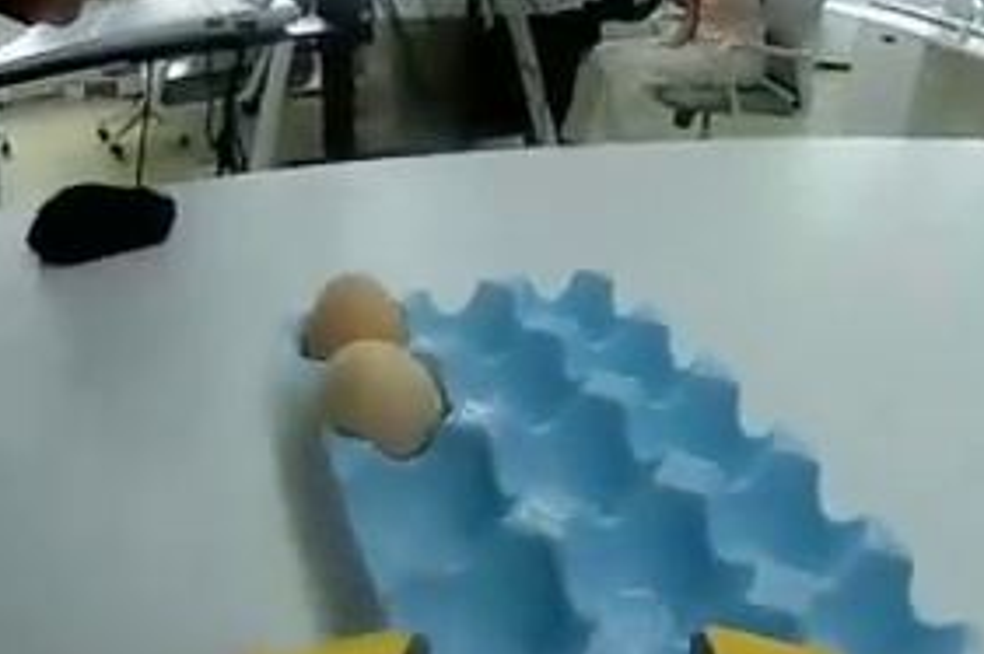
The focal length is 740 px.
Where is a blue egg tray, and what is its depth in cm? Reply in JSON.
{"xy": [593, 512], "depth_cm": 20.9}
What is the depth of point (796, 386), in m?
0.327
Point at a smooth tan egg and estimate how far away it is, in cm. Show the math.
Location: (383, 393)
Edges: (328, 370), (439, 422)
Span in pixels = √((439 - 328)² + (422 - 370)²) = 123 px
Real span ≈ 3.9 cm
Distance = focal length × real span / span in pixels = 740 × 3.9 / 123 = 23.5 cm
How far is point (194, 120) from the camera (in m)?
2.854
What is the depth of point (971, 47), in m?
2.697
